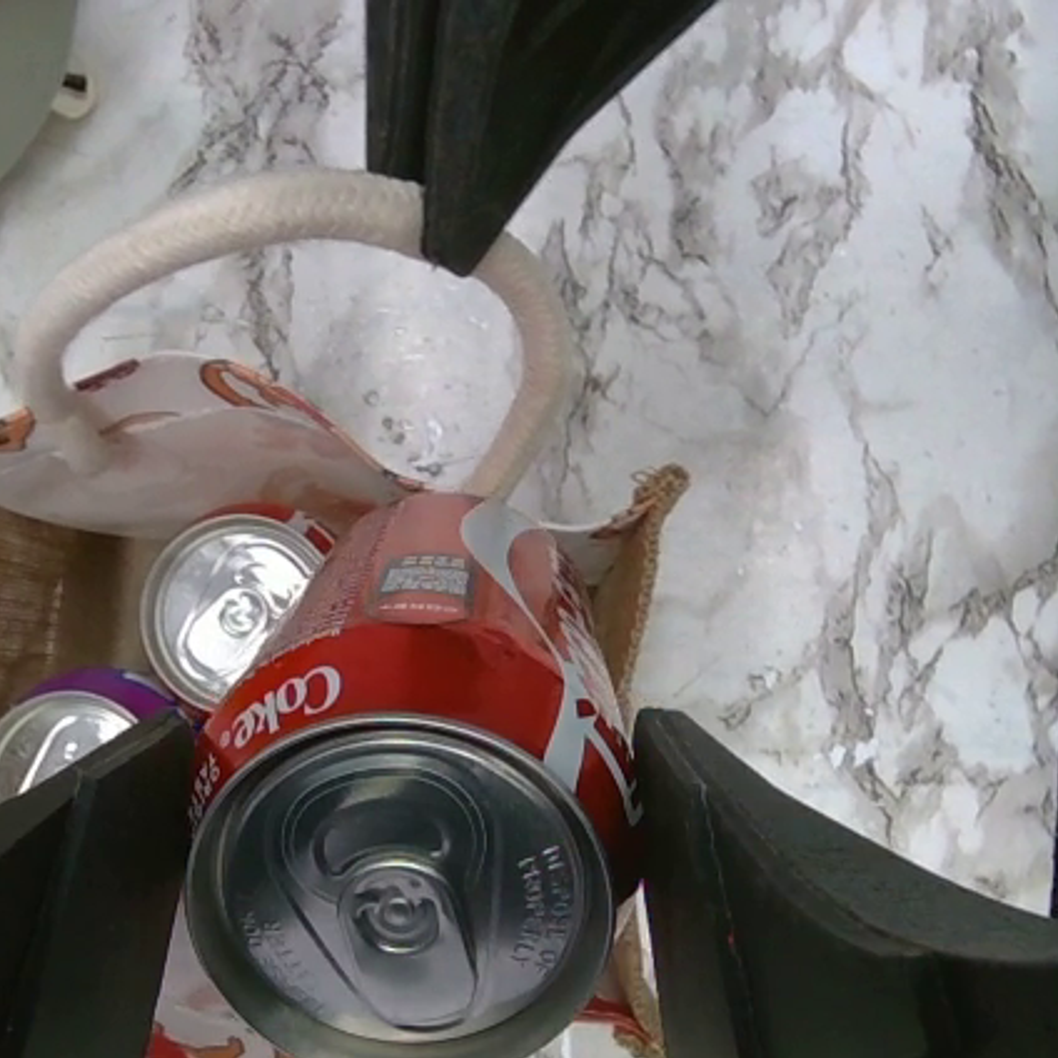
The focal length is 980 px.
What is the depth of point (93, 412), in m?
0.237
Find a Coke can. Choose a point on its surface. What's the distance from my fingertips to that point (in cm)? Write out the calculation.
Where the fingertips would meet: at (415, 733), depth ≈ 14.9 cm
Coke can: at (417, 809), depth ≈ 11.7 cm
Forward = object depth − fingertip depth = 11.7 − 14.9 = -3.2 cm
Right of the fingertips ≈ 0.2 cm
Down from the fingertips ≈ 0.5 cm
Distance = √(forward² + right² + down²) = √((-3.2)² + 0.2² + 0.5²) = 3.2 cm
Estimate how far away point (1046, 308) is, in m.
0.374
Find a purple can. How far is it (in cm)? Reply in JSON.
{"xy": [81, 709], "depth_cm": 26.3}
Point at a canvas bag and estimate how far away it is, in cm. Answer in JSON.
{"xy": [1, 542], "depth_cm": 29.8}
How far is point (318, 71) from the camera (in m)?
0.388
